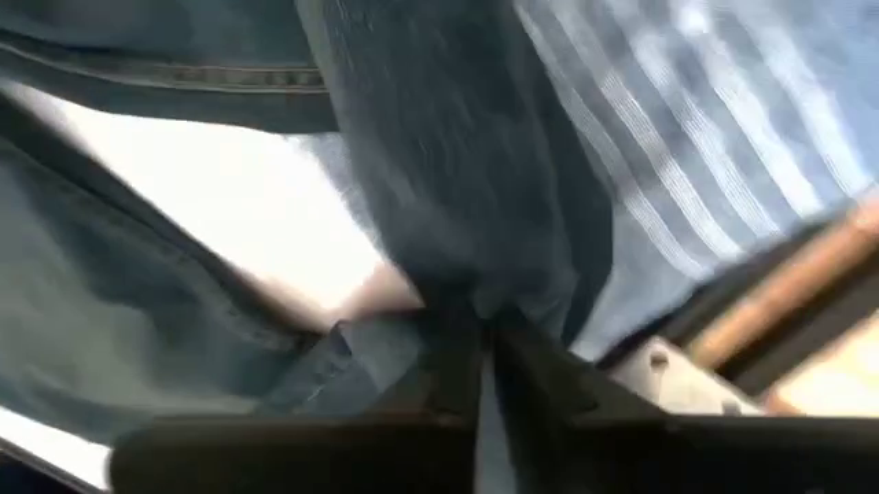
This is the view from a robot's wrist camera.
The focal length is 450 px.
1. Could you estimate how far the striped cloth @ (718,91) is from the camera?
~166mm
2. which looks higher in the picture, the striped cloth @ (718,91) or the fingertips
The striped cloth @ (718,91)
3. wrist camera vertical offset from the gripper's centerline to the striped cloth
Up by 53mm
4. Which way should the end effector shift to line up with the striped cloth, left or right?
Right
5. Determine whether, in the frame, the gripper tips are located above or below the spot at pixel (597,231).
Below
